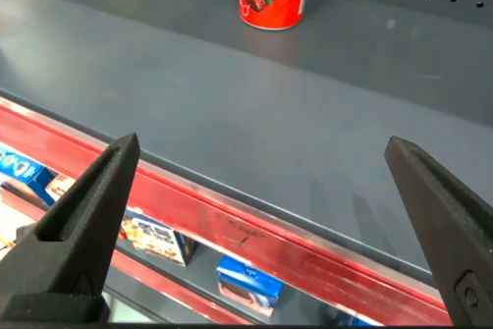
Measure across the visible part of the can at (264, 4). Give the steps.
True size ≈ 5.6 cm
Endpoints: (240, 4), (303, 4)
Size in pixels = 303 − 240 = 63 px
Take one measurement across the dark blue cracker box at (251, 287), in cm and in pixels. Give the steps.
True size ≈ 8.5 cm
Endpoints: (217, 270), (276, 300)
Size in pixels = √((276 − 217)² + (300 − 270)²) = 66 px
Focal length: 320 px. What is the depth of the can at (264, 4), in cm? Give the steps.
Distance from the camera = focal length × true size ÷ size in pixels = 320 × 5.6 ÷ 63 = 28.4 cm
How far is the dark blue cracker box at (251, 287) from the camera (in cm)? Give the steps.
Distance from the camera = focal length × true size ÷ size in pixels = 320 × 8.5 ÷ 66 = 41.2 cm
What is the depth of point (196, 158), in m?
0.21
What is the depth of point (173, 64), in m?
0.26
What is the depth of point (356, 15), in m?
0.31
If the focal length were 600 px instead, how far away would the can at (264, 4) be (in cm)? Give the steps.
Distance from the camera = focal length × true size ÷ size in pixels = 600 × 5.6 ÷ 63 = 53.3 cm
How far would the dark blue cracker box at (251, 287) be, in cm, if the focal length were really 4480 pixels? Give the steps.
Distance from the camera = focal length × true size ÷ size in pixels = 4480 × 8.5 ÷ 66 = 577.0 cm
